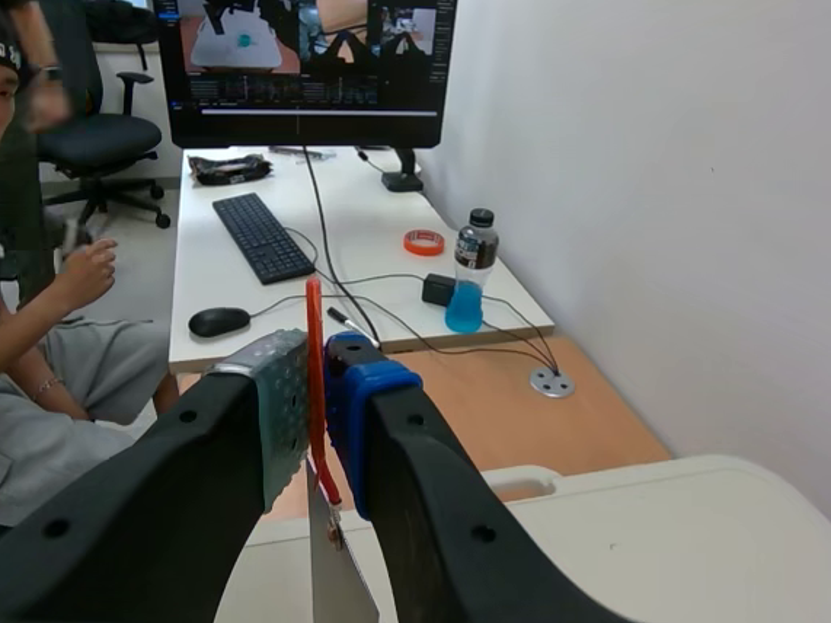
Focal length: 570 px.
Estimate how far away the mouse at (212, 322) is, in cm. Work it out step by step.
Actual size ~ 10.1 cm
Endpoints: (189, 328), (247, 314)
Size in the image = sqrt((247 - 189)**2 + (328 - 314)**2) = 60 px
Depth = focal length * actual size / size in the image = 570 * 10.1 / 60 = 96.0 cm
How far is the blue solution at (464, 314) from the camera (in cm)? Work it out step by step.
Actual size ~ 9.2 cm
Endpoints: (464, 281), (464, 332)
Size in the image = 332 - 281 = 51 px
Depth = focal length * actual size / size in the image = 570 * 9.2 / 51 = 102.8 cm
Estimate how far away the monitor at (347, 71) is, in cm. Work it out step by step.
Actual size ~ 58.8 cm
Endpoints: (163, 71), (448, 71)
Size in the image = 448 - 163 = 285 px
Depth = focal length * actual size / size in the image = 570 * 58.8 / 285 = 117.6 cm
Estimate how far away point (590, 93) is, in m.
0.923
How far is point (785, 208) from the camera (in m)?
0.628
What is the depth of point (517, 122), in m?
1.147
